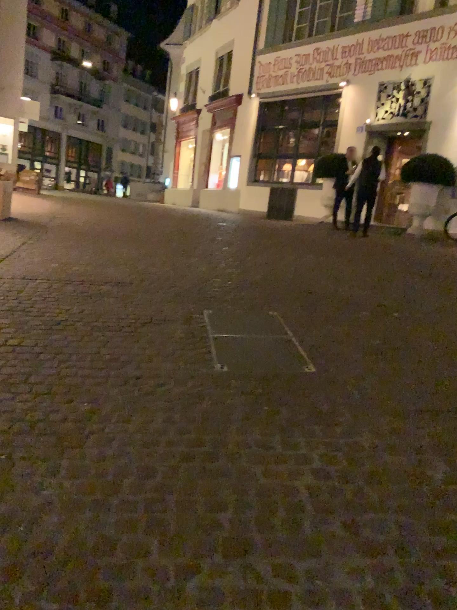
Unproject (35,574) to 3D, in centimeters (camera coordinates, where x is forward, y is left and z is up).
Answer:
(157, 59, -85)

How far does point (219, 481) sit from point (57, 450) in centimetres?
72

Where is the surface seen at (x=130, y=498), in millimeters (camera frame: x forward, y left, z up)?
(1936, 369, -762)

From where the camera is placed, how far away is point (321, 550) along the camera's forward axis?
5.67 feet

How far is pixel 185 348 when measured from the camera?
3.41 m

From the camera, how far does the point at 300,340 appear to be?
3.70 metres

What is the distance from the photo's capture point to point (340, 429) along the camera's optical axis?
2523 mm

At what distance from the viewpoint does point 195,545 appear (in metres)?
1.72

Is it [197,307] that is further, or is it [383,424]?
[197,307]

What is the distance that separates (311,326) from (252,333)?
548 mm

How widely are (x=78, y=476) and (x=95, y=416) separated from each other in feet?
1.56

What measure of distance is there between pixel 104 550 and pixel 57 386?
1276mm

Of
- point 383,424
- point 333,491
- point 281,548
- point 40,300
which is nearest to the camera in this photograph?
point 281,548

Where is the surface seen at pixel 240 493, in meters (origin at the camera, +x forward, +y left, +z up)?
(2.00, -0.05, -0.77)

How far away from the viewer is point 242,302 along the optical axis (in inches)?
179

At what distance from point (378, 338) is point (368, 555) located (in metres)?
2.29

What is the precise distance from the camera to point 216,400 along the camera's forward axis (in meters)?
2.74

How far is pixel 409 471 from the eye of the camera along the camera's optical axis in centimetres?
220

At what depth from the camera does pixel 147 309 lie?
4164mm

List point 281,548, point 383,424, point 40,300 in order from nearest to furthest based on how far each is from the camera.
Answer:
point 281,548
point 383,424
point 40,300

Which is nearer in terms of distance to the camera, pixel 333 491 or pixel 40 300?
pixel 333 491

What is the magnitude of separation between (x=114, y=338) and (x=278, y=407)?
4.47 feet
